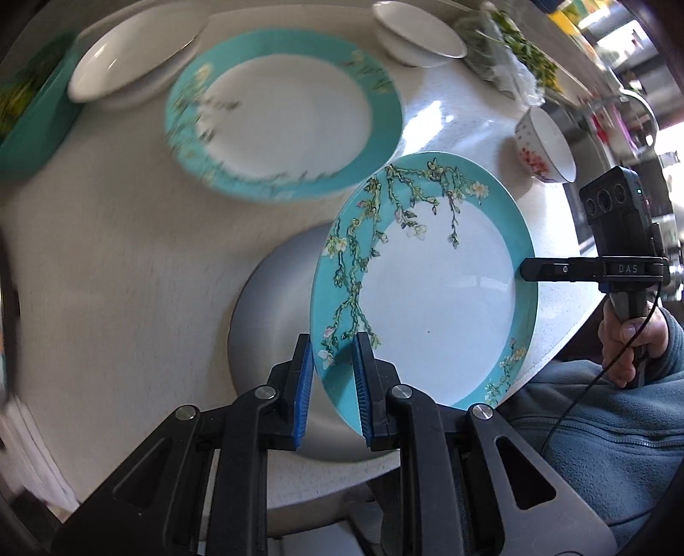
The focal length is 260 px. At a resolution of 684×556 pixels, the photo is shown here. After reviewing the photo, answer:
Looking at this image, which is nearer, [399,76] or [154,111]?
[154,111]

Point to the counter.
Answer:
(107, 256)

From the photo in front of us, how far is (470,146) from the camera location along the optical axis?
0.338m

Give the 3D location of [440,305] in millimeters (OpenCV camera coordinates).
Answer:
(68, 20, 160)

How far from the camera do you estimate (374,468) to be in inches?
9.82

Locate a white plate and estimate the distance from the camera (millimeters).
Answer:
(273,308), 231 millimeters

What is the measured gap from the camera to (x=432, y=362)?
158 mm

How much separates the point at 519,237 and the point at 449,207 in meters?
0.083

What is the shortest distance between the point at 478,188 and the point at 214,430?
0.205 m

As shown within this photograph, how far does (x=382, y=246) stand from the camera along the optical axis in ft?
0.462

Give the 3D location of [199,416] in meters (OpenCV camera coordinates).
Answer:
(-0.041, 0.042, 0.063)

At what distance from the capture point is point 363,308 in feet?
0.449

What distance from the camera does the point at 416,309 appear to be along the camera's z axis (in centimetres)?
15.3

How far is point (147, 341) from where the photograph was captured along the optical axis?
20.3 centimetres

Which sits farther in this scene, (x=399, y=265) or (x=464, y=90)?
(x=464, y=90)

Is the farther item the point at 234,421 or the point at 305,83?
the point at 305,83

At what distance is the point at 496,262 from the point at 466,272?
0.133 ft

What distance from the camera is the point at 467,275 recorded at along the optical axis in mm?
169

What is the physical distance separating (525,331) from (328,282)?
0.646 feet
